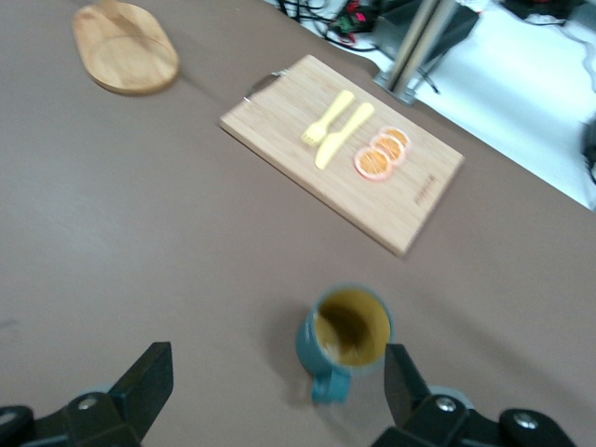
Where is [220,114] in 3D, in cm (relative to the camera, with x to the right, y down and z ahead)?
(-12.6, -17.7, 56.1)

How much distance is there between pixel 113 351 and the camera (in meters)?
0.372

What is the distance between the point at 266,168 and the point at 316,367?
0.948 ft

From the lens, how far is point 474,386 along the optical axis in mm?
431

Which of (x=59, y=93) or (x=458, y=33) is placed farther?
(x=458, y=33)

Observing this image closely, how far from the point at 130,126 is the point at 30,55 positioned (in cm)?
20.2

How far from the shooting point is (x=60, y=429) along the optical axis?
9.9 centimetres

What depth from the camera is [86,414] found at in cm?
9.9

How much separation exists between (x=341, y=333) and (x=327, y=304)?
0.052 metres

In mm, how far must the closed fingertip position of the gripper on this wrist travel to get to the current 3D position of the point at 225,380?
248

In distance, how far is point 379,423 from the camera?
39.0cm

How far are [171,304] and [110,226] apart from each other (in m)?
0.127

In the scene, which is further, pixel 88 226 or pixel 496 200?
pixel 496 200

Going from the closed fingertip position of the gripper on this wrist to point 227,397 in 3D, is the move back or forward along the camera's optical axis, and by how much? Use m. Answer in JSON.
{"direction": "forward", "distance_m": 0.209}

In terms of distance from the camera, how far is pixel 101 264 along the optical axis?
0.413 metres

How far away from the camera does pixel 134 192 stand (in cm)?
46.6

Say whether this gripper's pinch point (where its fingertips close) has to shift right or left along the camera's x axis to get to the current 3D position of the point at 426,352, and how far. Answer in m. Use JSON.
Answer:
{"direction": "right", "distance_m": 0.165}

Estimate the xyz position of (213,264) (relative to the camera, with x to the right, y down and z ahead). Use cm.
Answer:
(-10.7, 4.4, 44.1)

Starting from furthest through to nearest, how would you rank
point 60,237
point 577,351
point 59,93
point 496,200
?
point 496,200 → point 59,93 → point 577,351 → point 60,237

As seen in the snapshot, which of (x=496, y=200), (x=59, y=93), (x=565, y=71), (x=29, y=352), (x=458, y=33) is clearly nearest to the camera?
(x=29, y=352)

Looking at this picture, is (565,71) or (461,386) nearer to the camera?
(461,386)

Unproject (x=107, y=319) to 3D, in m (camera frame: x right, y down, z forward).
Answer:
(-0.208, 0.099, 0.386)

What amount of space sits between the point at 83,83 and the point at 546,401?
0.768 meters

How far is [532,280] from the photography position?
52.7 centimetres

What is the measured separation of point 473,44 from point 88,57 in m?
0.811

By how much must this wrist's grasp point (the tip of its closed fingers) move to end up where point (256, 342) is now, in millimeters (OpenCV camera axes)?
(-40, 67, 241)

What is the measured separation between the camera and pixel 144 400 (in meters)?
0.124
